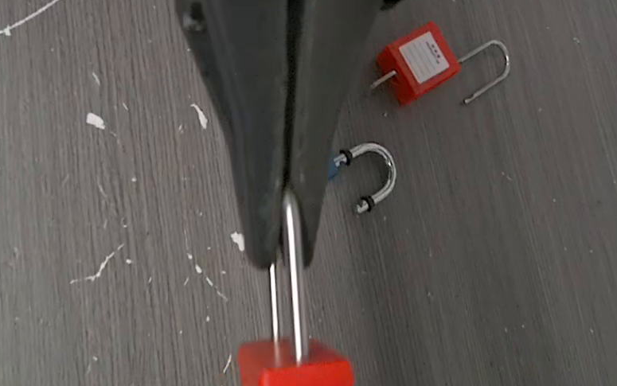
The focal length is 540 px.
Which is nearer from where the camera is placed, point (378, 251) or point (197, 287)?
point (197, 287)

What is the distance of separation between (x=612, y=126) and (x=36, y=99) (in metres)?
0.424

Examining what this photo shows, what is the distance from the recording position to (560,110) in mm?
423

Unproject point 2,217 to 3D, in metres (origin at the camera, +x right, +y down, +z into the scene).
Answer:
(-0.163, 0.012, 0.285)

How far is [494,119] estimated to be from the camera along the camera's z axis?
400 millimetres

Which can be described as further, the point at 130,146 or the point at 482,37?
the point at 482,37

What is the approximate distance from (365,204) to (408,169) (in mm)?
44

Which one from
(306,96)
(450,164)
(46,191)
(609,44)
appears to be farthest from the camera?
(609,44)

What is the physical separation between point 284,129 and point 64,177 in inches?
8.69

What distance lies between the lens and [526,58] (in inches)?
16.64

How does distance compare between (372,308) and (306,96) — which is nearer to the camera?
(306,96)

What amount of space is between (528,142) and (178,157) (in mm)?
258

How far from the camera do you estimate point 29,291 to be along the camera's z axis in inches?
11.12

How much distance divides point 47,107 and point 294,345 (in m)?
0.246

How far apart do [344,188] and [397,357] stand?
0.342 ft

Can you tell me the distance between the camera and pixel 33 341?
0.914ft

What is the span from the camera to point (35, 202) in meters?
0.291

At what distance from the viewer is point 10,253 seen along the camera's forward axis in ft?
0.928

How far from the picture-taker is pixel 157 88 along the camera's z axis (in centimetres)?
32.4

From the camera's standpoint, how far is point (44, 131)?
0.982 ft

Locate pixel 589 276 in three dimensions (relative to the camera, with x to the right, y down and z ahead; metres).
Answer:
(0.205, 0.057, 0.400)

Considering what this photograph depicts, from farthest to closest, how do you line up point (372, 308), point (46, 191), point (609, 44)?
1. point (609, 44)
2. point (372, 308)
3. point (46, 191)

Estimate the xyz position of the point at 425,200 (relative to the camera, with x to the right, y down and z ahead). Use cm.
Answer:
(7.9, 0.5, 36.8)
